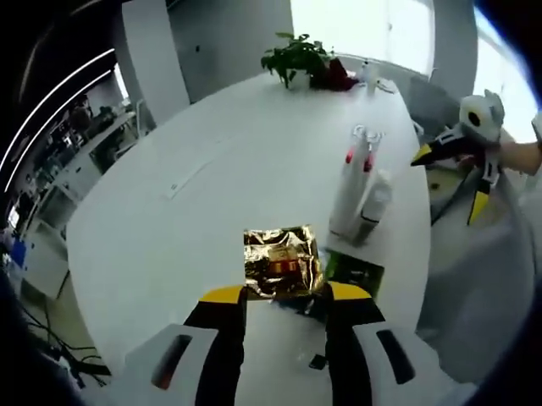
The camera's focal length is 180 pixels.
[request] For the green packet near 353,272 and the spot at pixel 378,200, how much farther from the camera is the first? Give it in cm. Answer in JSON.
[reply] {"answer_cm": 6}
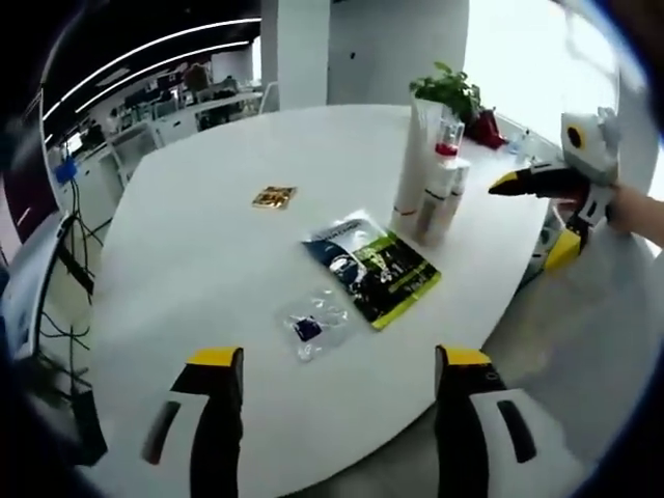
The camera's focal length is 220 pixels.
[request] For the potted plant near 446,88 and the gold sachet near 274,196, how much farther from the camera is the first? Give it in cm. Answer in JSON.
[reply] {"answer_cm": 33}
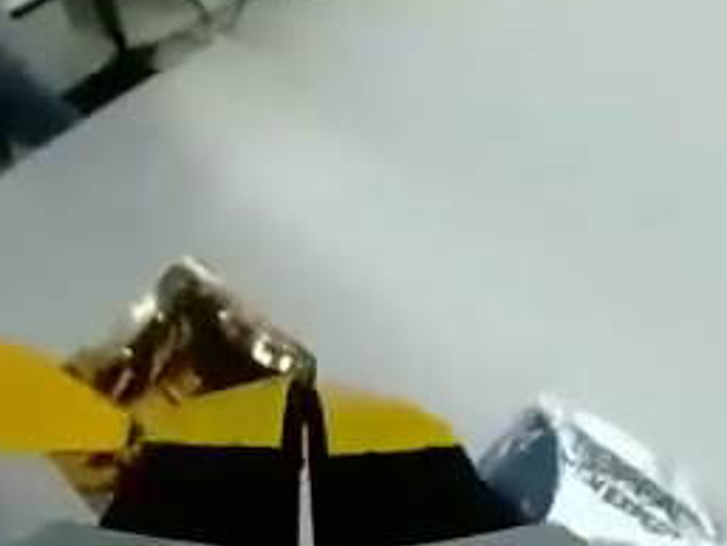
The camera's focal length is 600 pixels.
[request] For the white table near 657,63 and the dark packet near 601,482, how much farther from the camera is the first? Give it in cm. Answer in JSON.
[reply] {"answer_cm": 14}
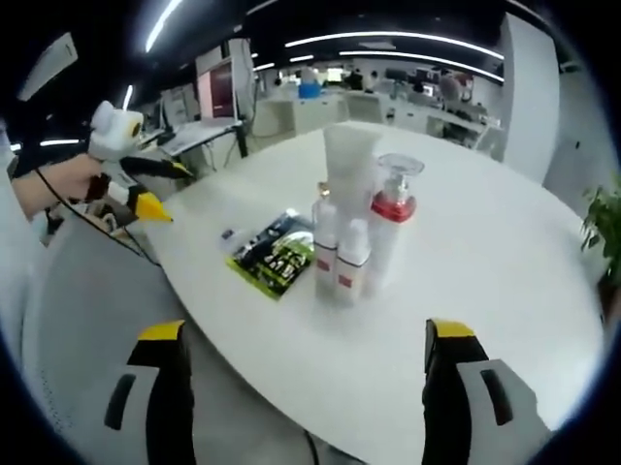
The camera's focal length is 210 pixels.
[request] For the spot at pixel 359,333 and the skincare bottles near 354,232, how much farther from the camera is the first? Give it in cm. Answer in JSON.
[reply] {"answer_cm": 4}
